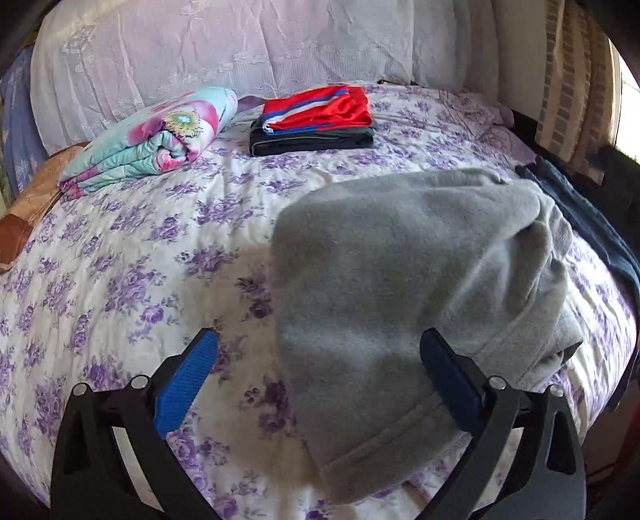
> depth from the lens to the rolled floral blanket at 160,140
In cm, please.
35.7 cm.
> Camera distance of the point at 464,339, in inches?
4.2 in.
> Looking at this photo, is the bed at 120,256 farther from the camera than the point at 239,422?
Yes.
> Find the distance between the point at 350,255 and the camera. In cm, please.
12.6 cm.
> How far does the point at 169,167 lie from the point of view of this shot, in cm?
37.8 cm.
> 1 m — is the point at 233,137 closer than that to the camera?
Yes.
